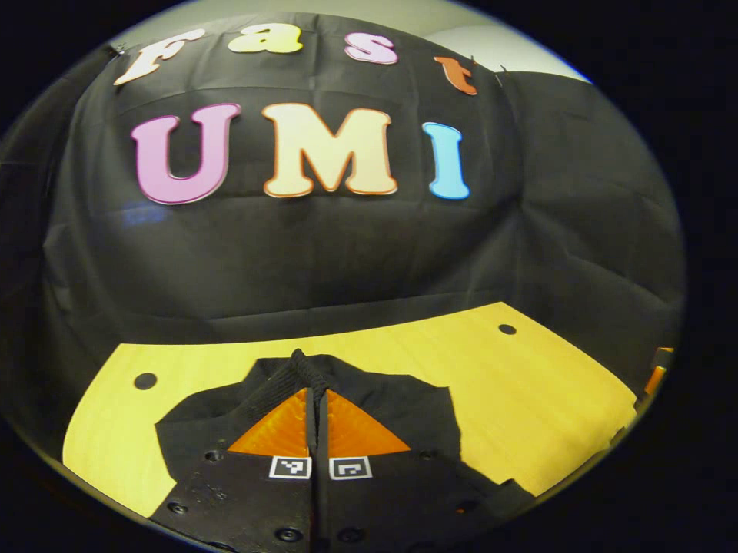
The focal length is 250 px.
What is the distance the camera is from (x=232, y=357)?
38.8cm

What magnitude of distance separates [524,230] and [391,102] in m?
0.700

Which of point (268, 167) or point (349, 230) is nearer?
point (268, 167)

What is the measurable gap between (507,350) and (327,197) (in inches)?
23.41

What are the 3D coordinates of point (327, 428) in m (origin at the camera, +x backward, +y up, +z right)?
(-0.092, -0.081, -0.015)

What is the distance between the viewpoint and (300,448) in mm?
73

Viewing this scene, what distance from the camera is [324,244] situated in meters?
0.610

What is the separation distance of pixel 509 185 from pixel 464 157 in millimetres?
252

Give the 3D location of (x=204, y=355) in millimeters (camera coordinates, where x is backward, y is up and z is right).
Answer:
(-372, -180, -313)

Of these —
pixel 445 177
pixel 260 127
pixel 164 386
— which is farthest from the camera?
pixel 445 177

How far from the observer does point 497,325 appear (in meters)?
0.572

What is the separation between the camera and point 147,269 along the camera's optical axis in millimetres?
445

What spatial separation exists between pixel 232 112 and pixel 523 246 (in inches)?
42.11

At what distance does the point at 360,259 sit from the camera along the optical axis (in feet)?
2.168

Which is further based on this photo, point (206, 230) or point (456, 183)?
point (456, 183)

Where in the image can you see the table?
(520, 384)

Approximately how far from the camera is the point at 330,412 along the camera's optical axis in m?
0.108

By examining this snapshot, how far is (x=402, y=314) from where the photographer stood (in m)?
0.770
